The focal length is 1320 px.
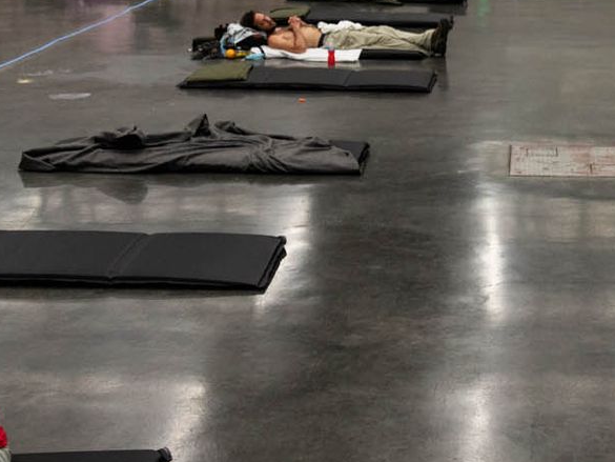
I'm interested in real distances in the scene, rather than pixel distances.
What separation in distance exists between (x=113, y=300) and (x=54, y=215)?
147 centimetres

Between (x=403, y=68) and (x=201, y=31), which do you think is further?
(x=201, y=31)

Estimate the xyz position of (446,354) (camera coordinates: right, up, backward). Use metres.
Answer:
(0.56, -0.49, -5.30)

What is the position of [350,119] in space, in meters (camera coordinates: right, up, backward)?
(0.31, 0.80, -9.52)

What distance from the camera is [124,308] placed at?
600 cm

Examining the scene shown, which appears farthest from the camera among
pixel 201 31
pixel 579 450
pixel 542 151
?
pixel 201 31

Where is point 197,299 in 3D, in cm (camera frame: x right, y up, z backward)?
(-47, -30, -608)

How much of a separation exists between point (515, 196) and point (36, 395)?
327cm

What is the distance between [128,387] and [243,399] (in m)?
0.45

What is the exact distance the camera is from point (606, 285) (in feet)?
19.6

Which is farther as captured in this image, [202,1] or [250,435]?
[202,1]

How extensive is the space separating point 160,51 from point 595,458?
8667 millimetres

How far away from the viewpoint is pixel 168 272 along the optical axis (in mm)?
6265

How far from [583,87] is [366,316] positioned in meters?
5.30

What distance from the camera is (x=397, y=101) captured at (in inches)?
397

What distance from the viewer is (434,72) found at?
1105 cm

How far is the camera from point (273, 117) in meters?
9.62

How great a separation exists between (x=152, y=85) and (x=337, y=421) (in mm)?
6449

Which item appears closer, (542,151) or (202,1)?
(542,151)

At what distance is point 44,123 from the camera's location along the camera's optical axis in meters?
9.62

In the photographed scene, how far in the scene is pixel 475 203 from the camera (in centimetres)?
735

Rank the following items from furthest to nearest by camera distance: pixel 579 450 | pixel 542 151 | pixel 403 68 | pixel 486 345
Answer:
pixel 403 68 → pixel 542 151 → pixel 486 345 → pixel 579 450

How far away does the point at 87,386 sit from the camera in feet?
17.0
